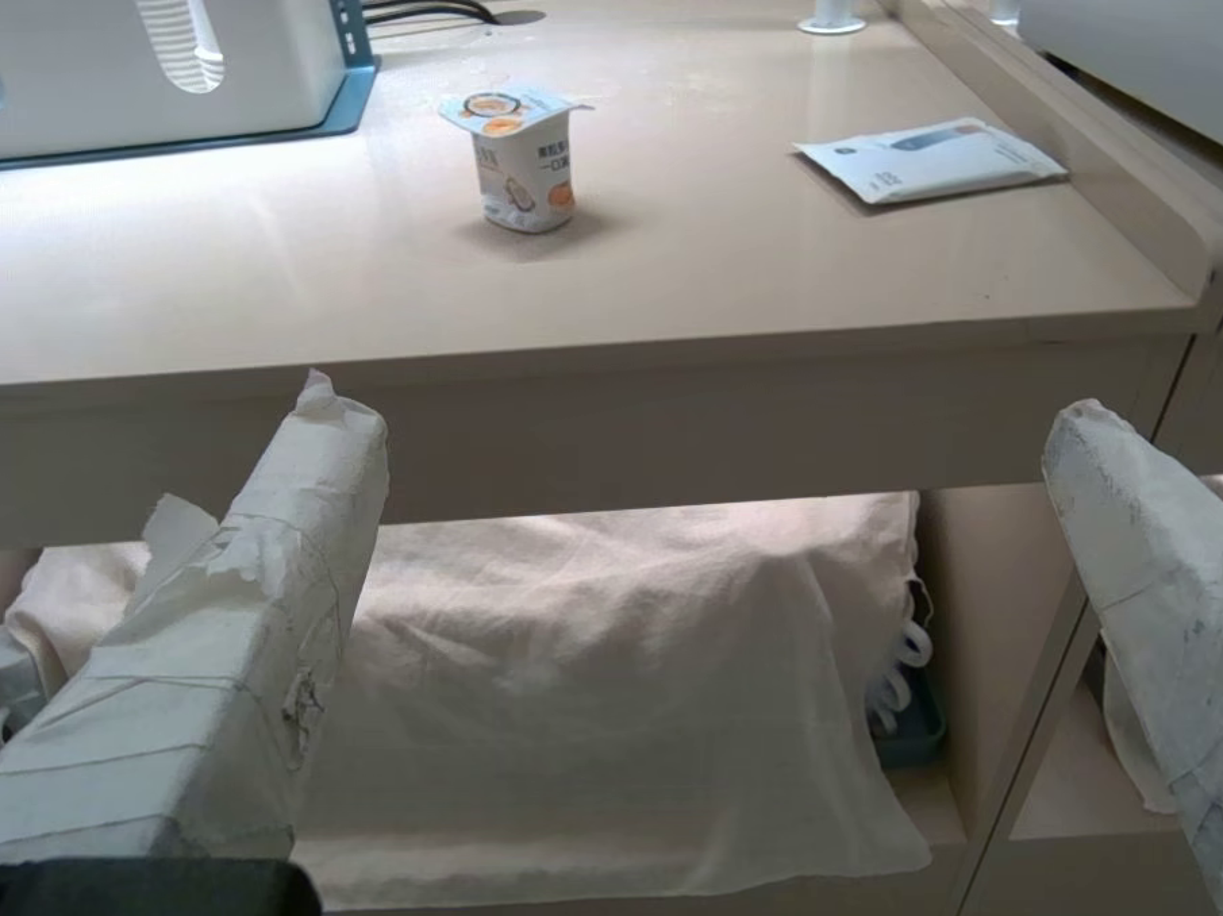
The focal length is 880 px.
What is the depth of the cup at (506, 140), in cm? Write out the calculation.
True span ≈ 7.1 cm
Opposite edges: (504, 228), (508, 87)
Span in pixels = √((508 − 504)² + (228 − 87)²) = 141 px
Depth = focal length × true span ÷ span in pixels = 880 × 7.1 ÷ 141 = 44.3 cm
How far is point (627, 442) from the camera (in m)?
0.41
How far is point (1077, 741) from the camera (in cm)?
77.4
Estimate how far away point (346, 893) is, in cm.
71.0
